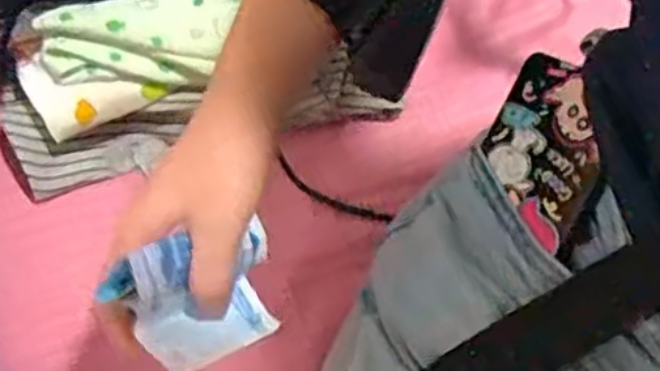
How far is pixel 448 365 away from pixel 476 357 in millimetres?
15

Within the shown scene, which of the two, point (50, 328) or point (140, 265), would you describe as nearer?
point (140, 265)

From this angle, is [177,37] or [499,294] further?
[177,37]

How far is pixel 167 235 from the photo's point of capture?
367mm

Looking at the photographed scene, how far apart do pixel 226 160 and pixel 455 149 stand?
246mm

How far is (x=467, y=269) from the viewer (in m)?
0.395

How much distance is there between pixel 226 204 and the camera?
0.372 meters

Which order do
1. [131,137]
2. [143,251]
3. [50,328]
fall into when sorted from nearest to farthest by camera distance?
[143,251] → [50,328] → [131,137]

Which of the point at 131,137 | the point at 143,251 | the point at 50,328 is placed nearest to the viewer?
the point at 143,251

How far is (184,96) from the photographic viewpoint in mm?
558

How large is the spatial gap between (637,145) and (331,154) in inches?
10.03

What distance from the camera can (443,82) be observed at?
58.9 cm

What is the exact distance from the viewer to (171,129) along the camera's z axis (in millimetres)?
575

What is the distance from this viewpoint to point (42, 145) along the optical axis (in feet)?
1.795

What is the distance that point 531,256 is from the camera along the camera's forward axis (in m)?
0.380

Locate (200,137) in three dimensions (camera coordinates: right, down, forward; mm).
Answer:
(-63, -24, 389)

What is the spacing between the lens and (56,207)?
1.798ft

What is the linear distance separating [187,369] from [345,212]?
214 millimetres

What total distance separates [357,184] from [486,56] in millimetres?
147

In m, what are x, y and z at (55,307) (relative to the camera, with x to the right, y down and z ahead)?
(-0.174, 0.078, 0.511)

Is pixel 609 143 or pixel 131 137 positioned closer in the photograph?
pixel 609 143

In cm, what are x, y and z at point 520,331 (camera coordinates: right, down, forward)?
(8.9, 6.8, 36.6)

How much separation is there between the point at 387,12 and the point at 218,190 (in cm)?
12.9
